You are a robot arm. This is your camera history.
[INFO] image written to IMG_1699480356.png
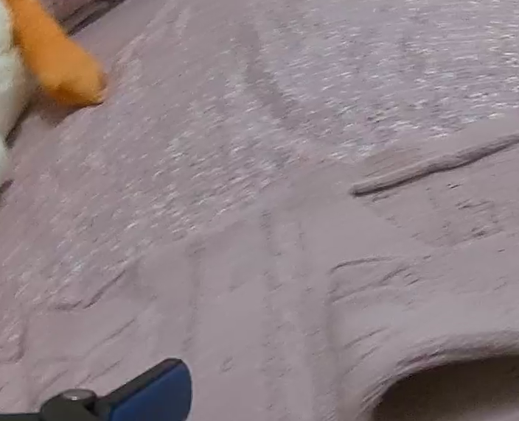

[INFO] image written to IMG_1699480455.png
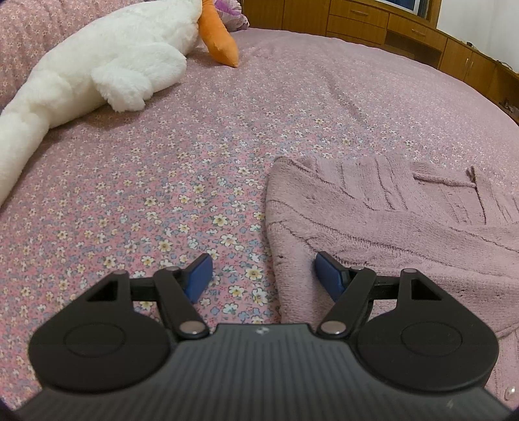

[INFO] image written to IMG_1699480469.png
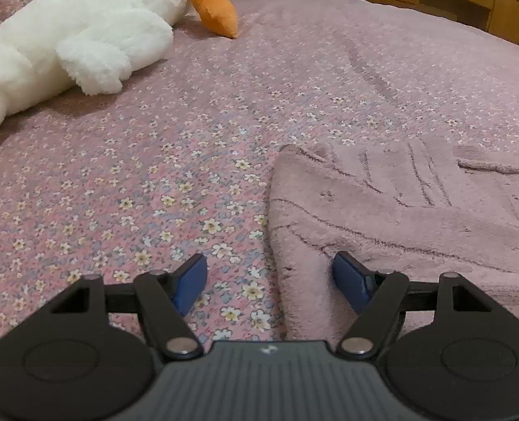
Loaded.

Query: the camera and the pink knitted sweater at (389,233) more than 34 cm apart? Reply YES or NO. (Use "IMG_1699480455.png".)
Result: NO.
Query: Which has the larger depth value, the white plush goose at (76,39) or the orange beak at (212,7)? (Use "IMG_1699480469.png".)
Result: orange beak
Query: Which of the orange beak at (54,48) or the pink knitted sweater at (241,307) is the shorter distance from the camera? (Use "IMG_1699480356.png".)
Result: pink knitted sweater
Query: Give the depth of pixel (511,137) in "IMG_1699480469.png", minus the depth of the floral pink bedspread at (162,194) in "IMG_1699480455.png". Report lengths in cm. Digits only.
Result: 6.5
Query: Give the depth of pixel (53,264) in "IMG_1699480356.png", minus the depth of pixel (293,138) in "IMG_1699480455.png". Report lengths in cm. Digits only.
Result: 11.3
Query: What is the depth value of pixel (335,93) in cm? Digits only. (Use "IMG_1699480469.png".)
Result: 32.7
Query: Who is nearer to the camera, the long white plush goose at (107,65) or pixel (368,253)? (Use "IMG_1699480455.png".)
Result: pixel (368,253)
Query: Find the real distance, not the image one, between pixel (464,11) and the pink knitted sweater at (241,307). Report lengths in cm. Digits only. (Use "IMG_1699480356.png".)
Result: 38.0
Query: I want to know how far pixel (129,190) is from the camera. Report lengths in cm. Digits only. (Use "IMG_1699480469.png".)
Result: 21.4
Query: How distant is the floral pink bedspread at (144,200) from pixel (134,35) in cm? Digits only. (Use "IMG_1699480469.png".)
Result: 26.9
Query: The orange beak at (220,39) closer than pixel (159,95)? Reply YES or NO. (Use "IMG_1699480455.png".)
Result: NO.
